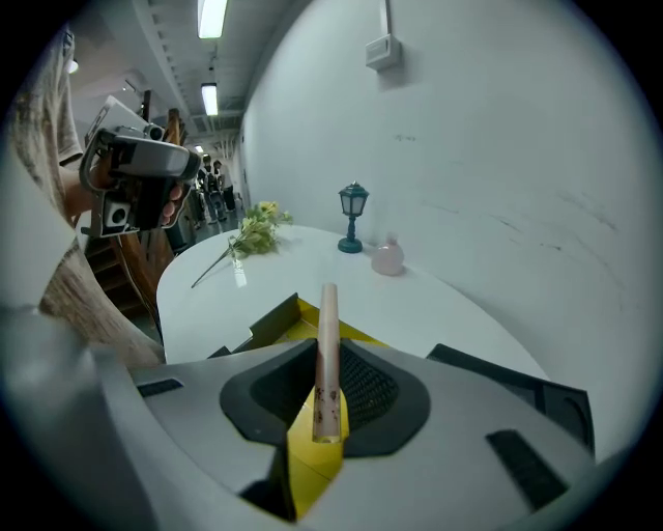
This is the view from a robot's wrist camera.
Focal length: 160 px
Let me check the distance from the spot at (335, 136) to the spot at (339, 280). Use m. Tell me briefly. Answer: Measured point to point, the spot at (335, 136) and the spot at (339, 280) are 0.538 meters apart.
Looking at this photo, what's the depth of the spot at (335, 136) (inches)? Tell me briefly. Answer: The camera sees the spot at (335, 136) at a depth of 19.5 inches.
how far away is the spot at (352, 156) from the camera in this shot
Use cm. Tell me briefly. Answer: Relative to the camera, the spot at (352, 156) sits at a depth of 46.2 centimeters.
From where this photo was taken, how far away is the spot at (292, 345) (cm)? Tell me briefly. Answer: The camera sees the spot at (292, 345) at a depth of 9.5 centimeters.
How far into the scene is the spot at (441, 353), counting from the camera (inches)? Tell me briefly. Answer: Looking through the camera, the spot at (441, 353) is about 4.9 inches away.
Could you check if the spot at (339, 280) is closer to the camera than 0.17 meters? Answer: no
